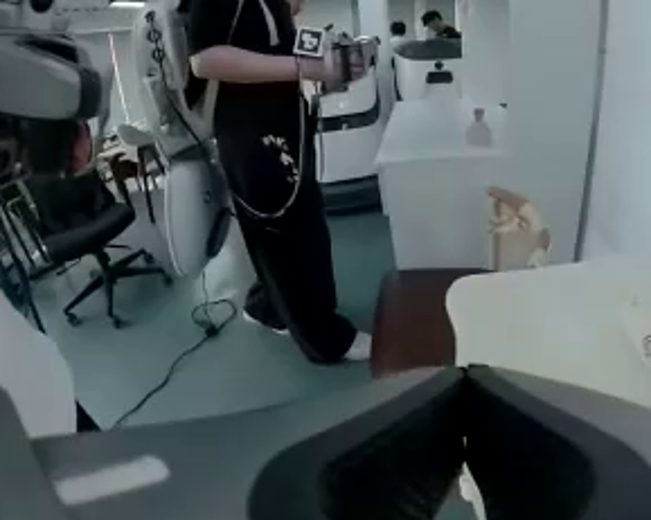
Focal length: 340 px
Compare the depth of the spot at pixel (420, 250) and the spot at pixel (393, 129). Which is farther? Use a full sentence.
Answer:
In terms of distance to the camera, between the spot at pixel (420, 250) and the spot at pixel (393, 129) the larger belongs to the spot at pixel (393, 129).
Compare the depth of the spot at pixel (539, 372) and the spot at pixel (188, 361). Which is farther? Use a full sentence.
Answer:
In terms of distance to the camera, between the spot at pixel (539, 372) and the spot at pixel (188, 361) the larger belongs to the spot at pixel (188, 361).
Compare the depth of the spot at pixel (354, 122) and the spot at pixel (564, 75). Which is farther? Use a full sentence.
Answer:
In terms of distance to the camera, between the spot at pixel (354, 122) and the spot at pixel (564, 75) the larger belongs to the spot at pixel (354, 122).
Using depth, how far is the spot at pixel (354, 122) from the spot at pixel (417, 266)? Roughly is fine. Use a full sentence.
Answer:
The 3D distance between the spot at pixel (354, 122) and the spot at pixel (417, 266) comes to 1513 mm.
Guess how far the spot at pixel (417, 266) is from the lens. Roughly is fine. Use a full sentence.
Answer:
The spot at pixel (417, 266) has a depth from the camera of 1122 mm.
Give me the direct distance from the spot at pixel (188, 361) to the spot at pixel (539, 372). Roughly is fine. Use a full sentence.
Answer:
From the spot at pixel (188, 361) to the spot at pixel (539, 372) it is 1751 mm.
